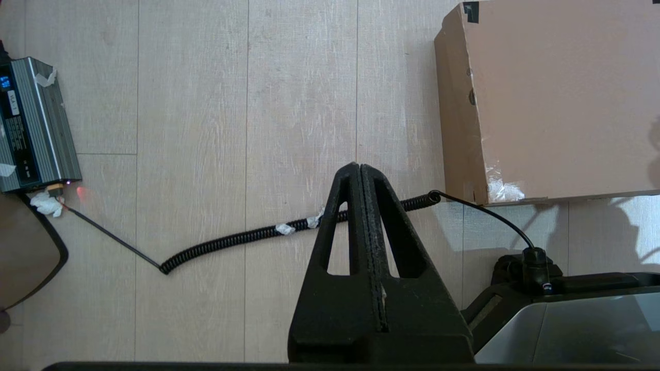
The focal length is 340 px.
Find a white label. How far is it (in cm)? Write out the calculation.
Pixel: (10, 93)
Opposite edges: (10, 90), (16, 115)
Apparent size = sqrt((16 - 10)^2 + (115 - 90)^2) = 26 px
Physical size ≈ 4.2 cm
Distance = focal length * physical size / apparent size = 340 * 4.2 / 26 = 54.9 cm
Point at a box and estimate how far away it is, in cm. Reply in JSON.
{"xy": [548, 62], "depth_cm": 50.0}
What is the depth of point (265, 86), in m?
0.617
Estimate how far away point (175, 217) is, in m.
0.620
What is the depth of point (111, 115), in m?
0.615
